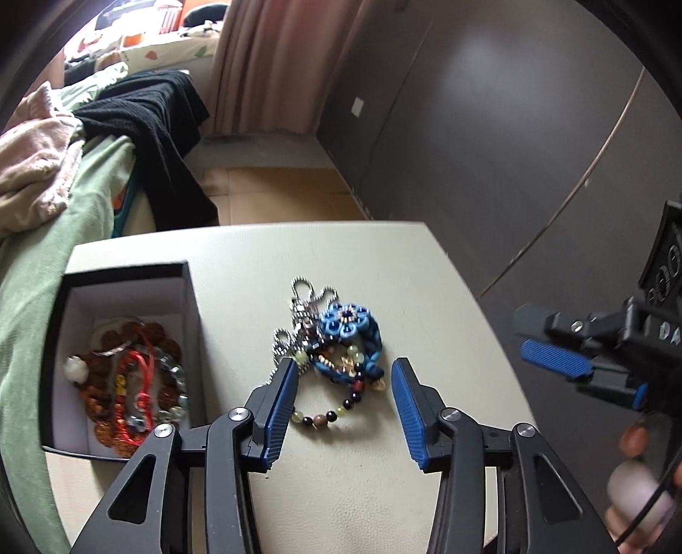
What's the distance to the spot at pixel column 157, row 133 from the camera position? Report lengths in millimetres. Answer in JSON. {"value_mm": 403}
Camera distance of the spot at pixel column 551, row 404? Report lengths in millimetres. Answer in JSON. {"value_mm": 426}
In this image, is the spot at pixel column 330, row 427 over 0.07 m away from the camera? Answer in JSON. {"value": true}
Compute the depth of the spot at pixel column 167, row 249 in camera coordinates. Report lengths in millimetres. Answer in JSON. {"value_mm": 197}
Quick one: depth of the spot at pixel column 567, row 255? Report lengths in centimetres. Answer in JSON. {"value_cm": 38.8}
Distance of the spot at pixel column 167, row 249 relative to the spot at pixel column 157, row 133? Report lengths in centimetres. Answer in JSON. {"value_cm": 47.3}
